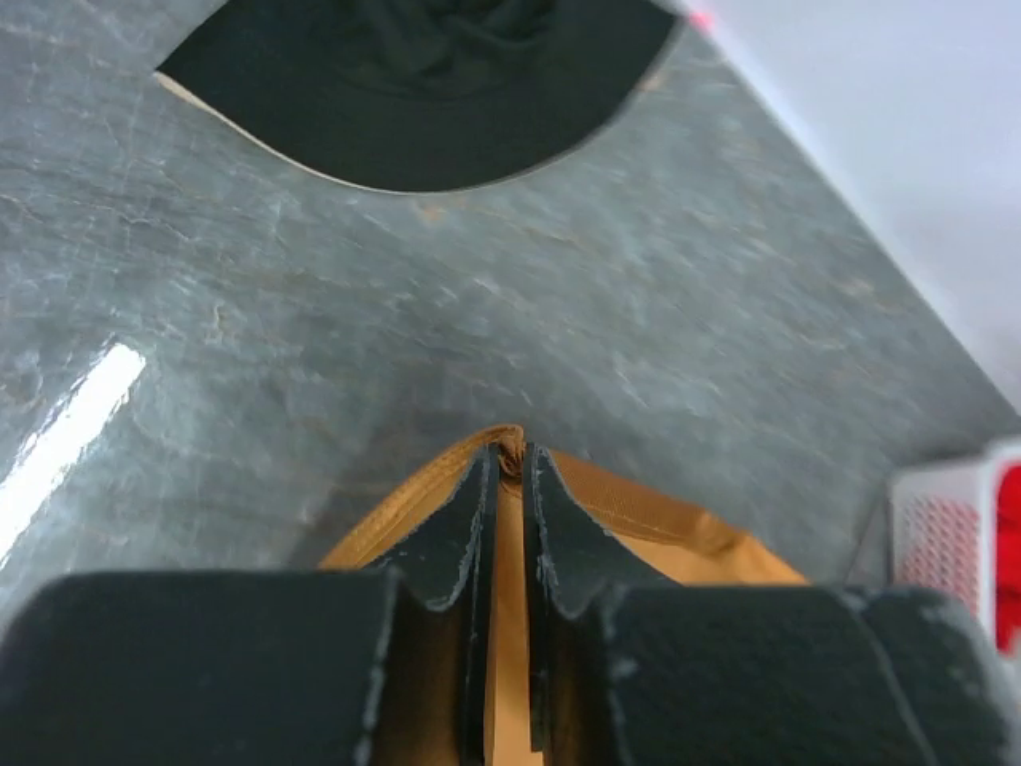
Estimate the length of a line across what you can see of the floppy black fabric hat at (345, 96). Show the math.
Physical size ≈ 27.1 cm
Endpoints: (184, 96), (629, 96)
Size in the image = 629 − 184 = 445 px
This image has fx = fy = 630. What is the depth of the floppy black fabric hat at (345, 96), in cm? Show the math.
Depth = focal length × physical size ÷ size in the image = 630 × 27.1 ÷ 445 = 38.4 cm
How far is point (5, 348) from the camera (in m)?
0.298
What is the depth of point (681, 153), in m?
0.479
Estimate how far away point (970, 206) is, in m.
0.512
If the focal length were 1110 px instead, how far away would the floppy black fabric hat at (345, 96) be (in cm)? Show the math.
Depth = focal length × physical size ÷ size in the image = 1110 × 27.1 ÷ 445 = 67.6 cm
